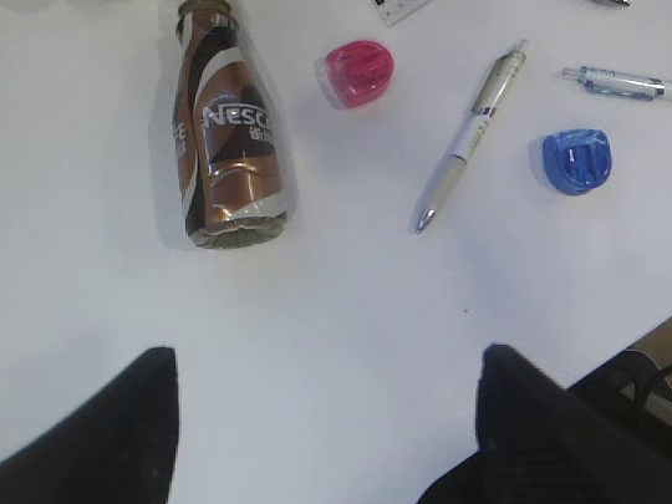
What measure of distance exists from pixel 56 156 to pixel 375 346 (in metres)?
0.232

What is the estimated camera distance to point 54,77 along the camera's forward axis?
390 mm

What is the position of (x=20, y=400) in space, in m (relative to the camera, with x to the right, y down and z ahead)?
(-0.183, 0.086, 0.357)

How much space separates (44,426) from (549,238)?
1.059ft

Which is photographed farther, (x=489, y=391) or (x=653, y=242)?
(x=653, y=242)

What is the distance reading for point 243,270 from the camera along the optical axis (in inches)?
14.79

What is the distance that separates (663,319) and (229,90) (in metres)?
0.295

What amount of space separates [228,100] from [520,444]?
27.9 cm

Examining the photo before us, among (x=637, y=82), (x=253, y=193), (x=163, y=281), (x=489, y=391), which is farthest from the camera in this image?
(x=637, y=82)

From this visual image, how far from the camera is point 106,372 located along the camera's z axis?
362 millimetres

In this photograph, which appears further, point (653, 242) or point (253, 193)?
point (653, 242)

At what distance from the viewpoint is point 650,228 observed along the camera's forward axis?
15.50 inches

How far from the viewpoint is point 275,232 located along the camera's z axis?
1.188ft

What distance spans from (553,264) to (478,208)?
0.057 m

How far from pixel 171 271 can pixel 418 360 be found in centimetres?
16.0

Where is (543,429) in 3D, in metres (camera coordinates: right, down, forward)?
(0.030, 0.026, 0.091)

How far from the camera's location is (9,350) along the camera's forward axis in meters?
0.361

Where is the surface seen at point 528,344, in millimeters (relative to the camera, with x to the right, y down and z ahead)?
(116, 55, 378)

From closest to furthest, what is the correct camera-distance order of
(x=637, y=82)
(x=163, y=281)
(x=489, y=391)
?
(x=489, y=391)
(x=163, y=281)
(x=637, y=82)

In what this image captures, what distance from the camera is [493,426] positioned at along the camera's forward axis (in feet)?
0.366

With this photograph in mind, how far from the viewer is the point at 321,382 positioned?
36.7 centimetres

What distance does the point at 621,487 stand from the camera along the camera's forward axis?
75 mm

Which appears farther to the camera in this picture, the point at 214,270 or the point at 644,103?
the point at 644,103
